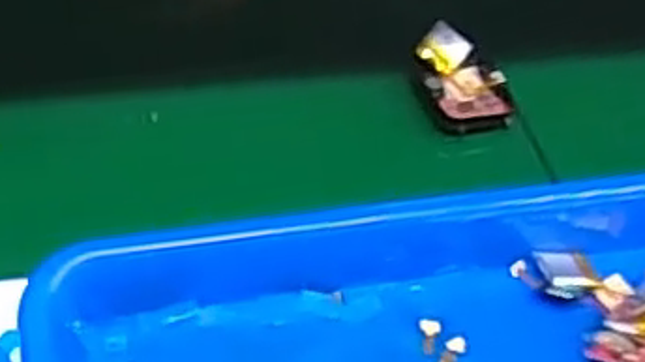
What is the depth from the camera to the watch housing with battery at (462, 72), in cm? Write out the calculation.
Edges: (419, 41), (507, 126)
True size across the line of sight ~ 5.6 cm
Size in the image = sqrt((507 - 419)**2 + (126 - 41)**2) = 122 px
Focal length ~ 1120 px
Depth = focal length * true size / size in the image = 1120 * 5.6 / 122 = 51.4 cm
